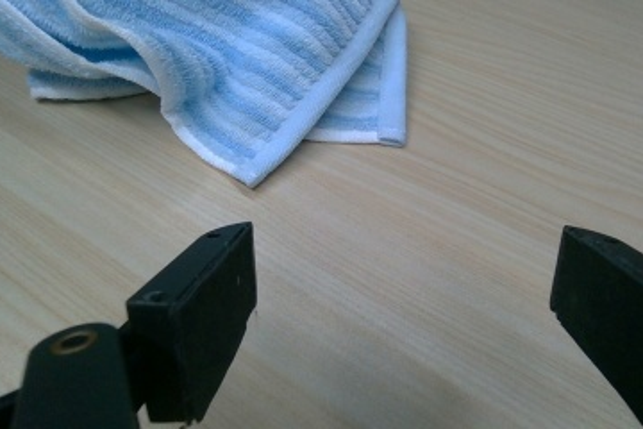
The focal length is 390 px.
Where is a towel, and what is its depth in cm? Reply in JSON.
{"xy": [229, 61], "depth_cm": 18.4}
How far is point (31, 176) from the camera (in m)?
0.16
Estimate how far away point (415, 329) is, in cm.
13.6
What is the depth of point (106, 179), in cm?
16.1
